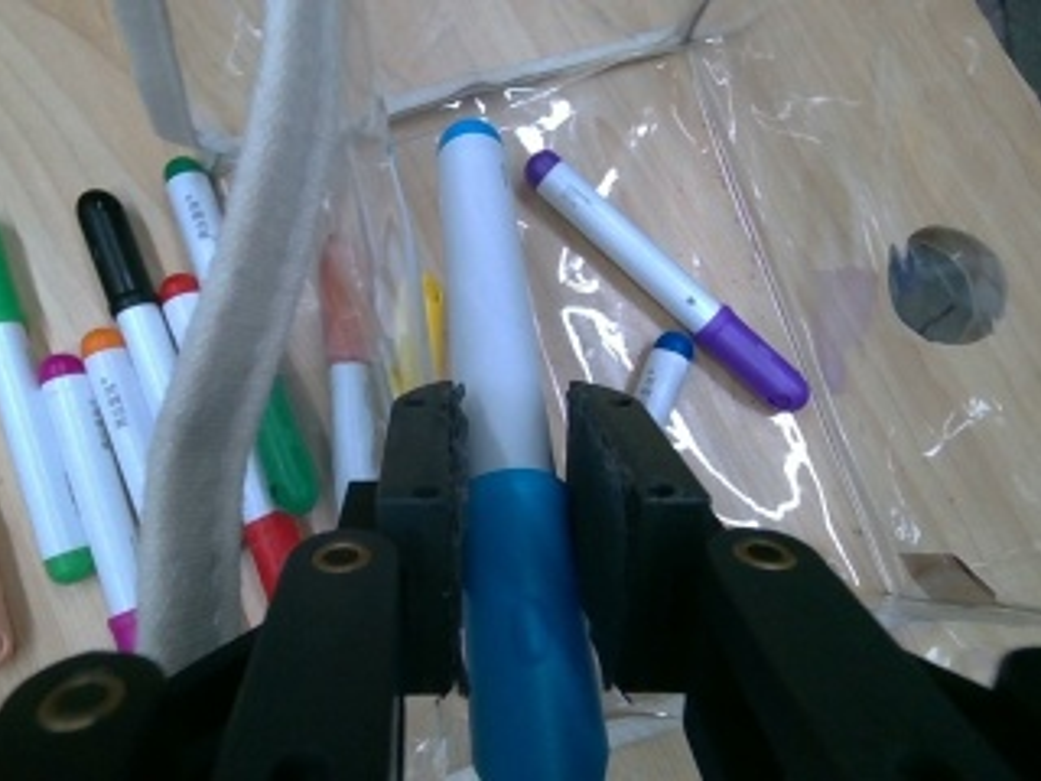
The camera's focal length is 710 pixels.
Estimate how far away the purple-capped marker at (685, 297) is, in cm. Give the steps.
True span: about 13.4 cm
Endpoints: (533, 156), (799, 404)
Span in pixels = sqrt((799 - 533)^2 + (404 - 156)^2) = 364 px
Depth = focal length * true span / span in pixels = 710 * 13.4 / 364 = 26.1 cm
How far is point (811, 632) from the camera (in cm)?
6.0
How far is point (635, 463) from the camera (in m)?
0.083
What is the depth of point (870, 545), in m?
0.265
